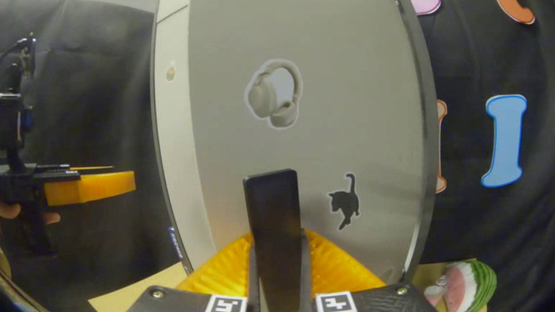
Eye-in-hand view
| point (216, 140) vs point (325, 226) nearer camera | point (216, 140) |
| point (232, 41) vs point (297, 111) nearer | point (232, 41) |
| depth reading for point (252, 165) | 13.4 cm |
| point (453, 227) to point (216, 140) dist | 69.4 cm |
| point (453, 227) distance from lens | 49.0 cm |
